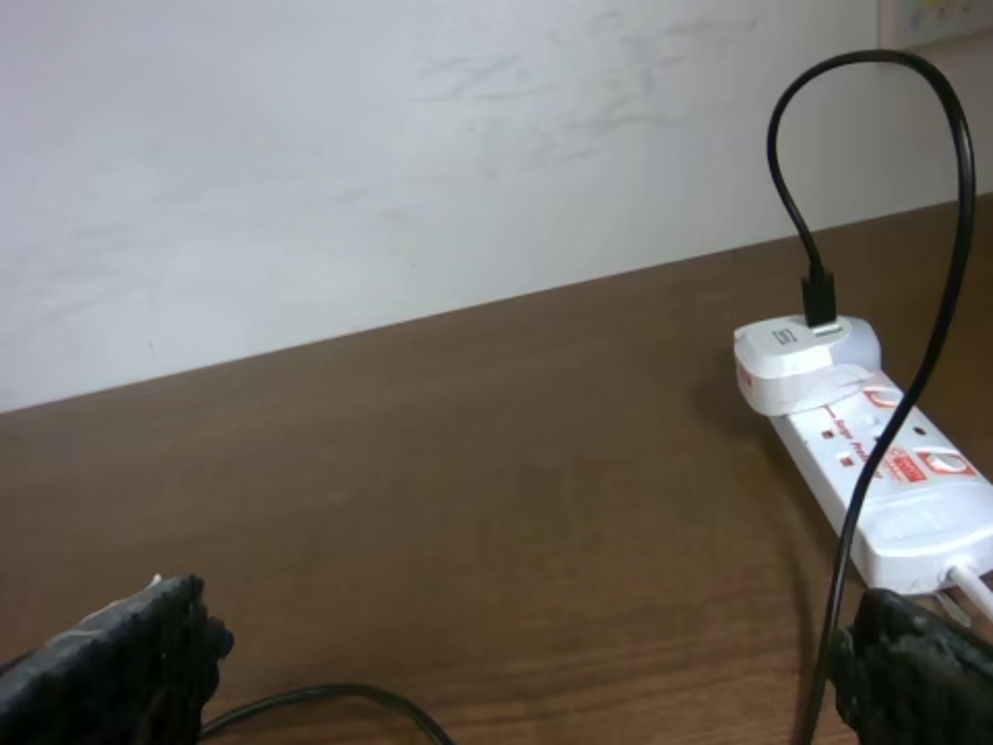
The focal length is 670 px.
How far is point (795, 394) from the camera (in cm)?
34.8
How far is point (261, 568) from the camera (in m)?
0.377
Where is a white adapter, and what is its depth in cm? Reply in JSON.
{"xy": [803, 369], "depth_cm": 34.5}
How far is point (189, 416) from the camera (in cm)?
56.3
